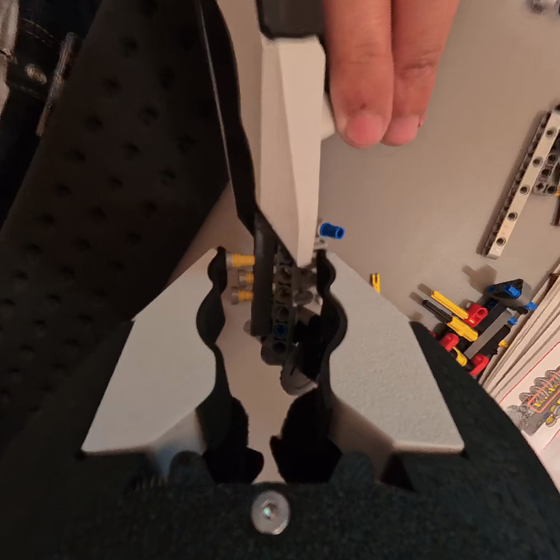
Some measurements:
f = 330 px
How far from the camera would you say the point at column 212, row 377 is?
7.6 cm.
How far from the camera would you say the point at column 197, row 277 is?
11.2 cm.
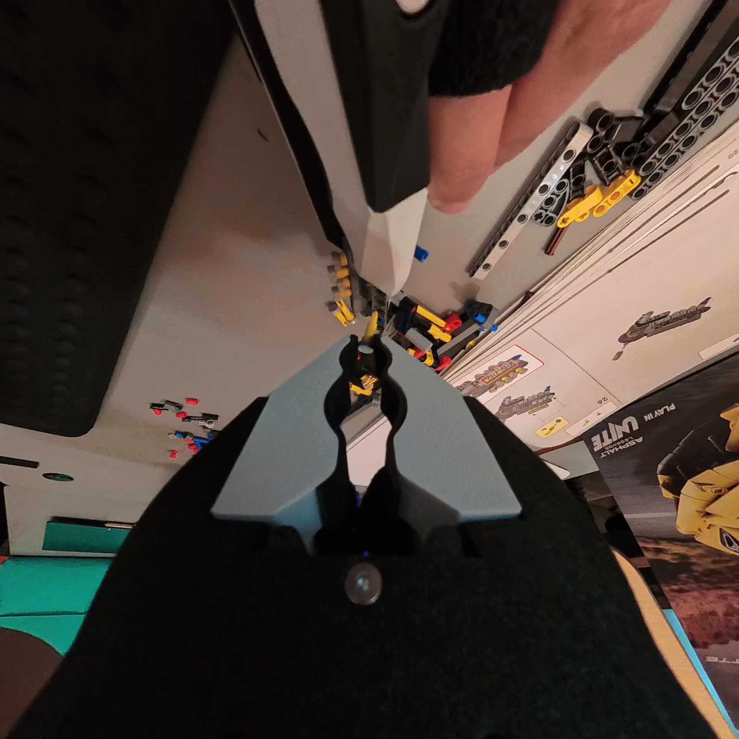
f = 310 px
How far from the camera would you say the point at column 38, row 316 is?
19.4 cm.
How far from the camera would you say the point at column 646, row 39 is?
12.5 cm.
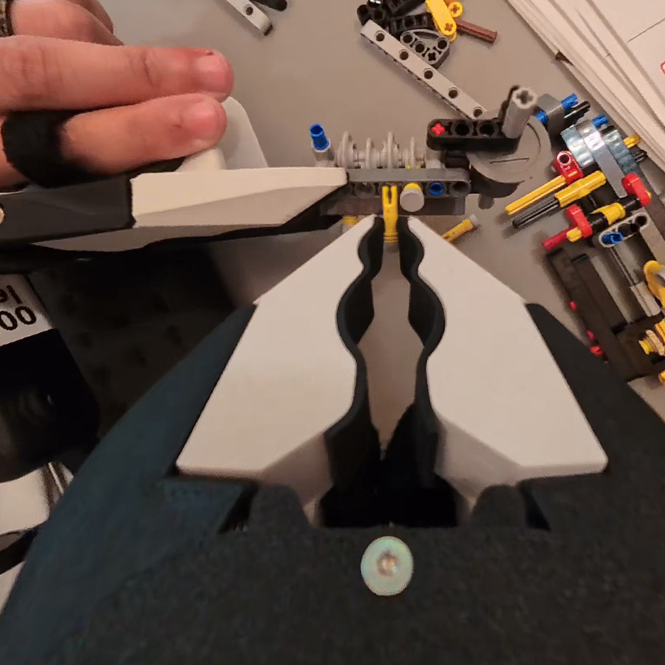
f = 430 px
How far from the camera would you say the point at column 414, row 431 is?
23.2 cm.
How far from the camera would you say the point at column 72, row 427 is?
20.9 cm.
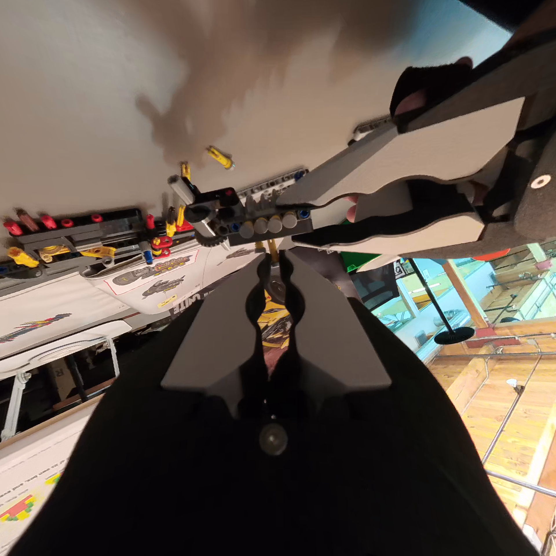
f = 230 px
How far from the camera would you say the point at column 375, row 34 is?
13.0 cm.
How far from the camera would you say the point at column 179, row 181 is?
12.0 cm.
